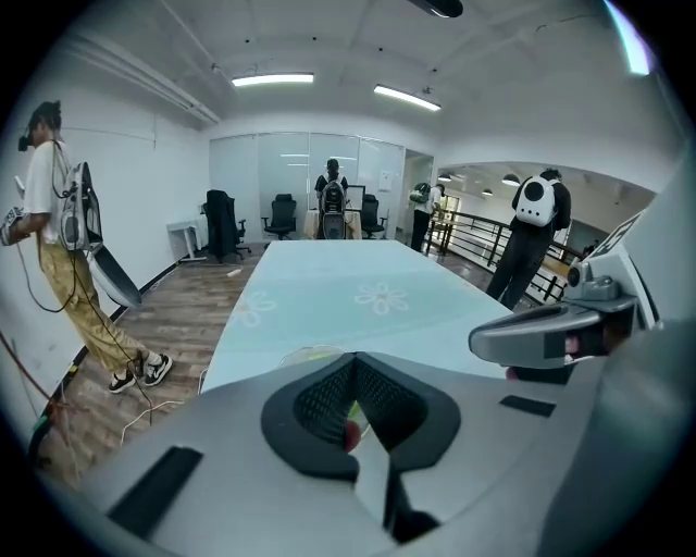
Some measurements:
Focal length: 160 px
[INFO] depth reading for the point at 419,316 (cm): 39.0
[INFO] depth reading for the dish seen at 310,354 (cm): 25.8
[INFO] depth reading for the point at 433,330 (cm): 34.4
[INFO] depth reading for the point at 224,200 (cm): 189.0
